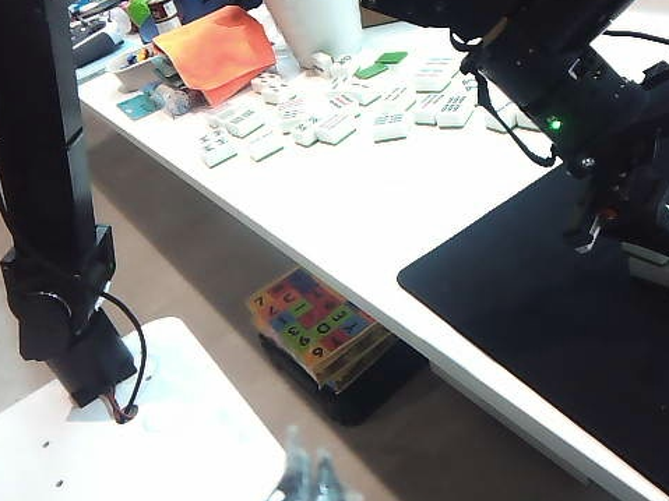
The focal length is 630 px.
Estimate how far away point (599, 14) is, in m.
0.362
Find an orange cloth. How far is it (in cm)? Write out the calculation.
Location: (217, 50)
Edges: (181, 76), (254, 20)
Size in the image = sqrt((254 - 181)^2 + (76 - 20)^2) = 92 px
Physical size: about 15.6 cm
Distance from the camera = focal length * physical size / size in the image = 630 * 15.6 / 92 = 106.8 cm
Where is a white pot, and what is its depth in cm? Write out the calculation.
Location: (316, 16)
Edges: (281, 32), (359, 14)
Size in the image = sqrt((359 - 281)^2 + (32 - 14)^2) = 80 px
Physical size: about 12.8 cm
Distance from the camera = focal length * physical size / size in the image = 630 * 12.8 / 80 = 100.8 cm
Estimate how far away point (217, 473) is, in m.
0.462
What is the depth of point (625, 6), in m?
0.363
